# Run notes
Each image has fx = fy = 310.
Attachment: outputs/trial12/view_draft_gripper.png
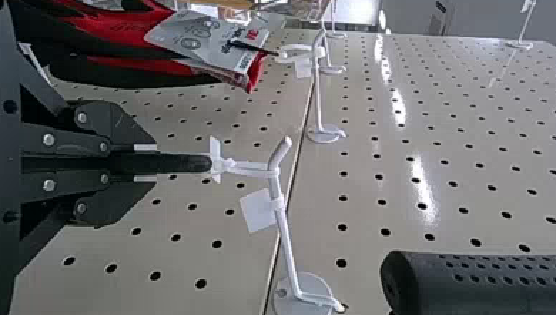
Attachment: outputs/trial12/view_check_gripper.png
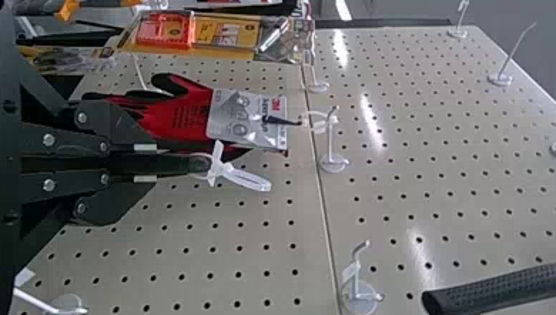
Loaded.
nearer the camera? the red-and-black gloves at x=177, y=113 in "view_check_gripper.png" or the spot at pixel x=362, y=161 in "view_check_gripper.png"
The red-and-black gloves at x=177, y=113 in "view_check_gripper.png".
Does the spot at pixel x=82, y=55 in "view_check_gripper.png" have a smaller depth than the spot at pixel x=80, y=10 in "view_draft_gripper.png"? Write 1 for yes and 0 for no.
0
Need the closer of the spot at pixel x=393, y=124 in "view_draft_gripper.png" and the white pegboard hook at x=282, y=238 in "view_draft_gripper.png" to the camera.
The white pegboard hook at x=282, y=238 in "view_draft_gripper.png".
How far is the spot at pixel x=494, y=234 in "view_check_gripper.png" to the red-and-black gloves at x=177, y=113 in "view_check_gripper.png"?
Around 37.3 centimetres.
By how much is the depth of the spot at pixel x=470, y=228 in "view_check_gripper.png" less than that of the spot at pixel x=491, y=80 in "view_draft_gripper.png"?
6.6 centimetres.
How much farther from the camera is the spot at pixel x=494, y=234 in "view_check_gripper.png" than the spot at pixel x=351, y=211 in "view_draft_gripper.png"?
11.5 centimetres.
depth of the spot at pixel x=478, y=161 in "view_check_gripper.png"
Around 40.8 centimetres.
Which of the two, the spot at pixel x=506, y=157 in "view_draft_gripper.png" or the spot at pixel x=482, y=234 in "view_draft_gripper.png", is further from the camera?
The spot at pixel x=506, y=157 in "view_draft_gripper.png".
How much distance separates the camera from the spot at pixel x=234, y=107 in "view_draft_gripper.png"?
Around 35.3 centimetres.
